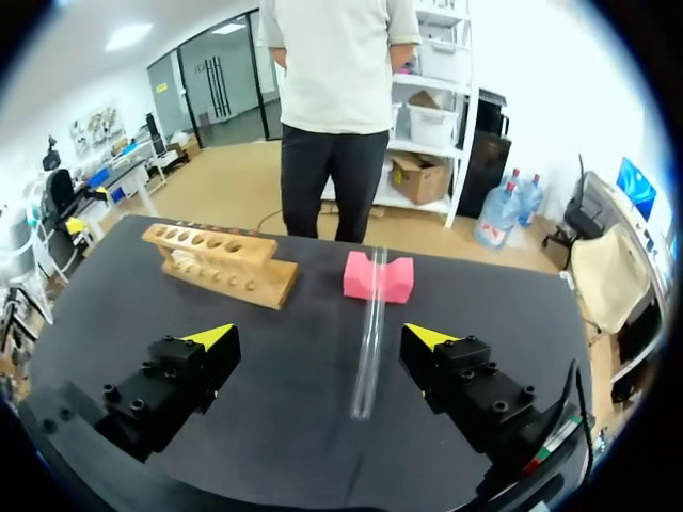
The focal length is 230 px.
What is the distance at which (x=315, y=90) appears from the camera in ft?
1.743

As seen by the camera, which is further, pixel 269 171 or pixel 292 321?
pixel 269 171

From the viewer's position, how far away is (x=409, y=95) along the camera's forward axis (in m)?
1.237

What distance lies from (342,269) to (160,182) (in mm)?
3413

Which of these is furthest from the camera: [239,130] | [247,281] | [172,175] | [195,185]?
[239,130]

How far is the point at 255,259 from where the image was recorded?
0.695 ft

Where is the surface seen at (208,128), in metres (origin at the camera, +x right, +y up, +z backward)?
(-2.103, 2.134, -3.179)

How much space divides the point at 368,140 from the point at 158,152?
359.0cm

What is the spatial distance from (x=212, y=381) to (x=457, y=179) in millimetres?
1533

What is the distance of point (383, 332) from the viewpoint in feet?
0.778

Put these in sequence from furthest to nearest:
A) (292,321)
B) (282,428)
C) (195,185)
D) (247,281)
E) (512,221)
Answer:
(195,185) > (512,221) > (247,281) > (292,321) > (282,428)

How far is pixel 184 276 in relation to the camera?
0.301m

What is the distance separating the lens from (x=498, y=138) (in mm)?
1026

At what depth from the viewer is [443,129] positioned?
3.315 ft

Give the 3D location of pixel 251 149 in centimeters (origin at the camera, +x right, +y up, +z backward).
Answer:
(-110.2, 143.6, -291.8)

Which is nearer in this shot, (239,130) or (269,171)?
(269,171)

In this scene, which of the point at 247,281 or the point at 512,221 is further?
the point at 512,221

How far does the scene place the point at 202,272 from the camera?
11.75 inches

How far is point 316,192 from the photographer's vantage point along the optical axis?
0.819m

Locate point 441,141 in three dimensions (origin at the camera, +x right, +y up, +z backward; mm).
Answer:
(652, 618, -1071)

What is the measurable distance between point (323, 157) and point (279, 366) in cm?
65.0

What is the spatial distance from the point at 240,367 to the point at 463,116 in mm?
1700

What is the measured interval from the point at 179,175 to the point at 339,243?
130.21 inches
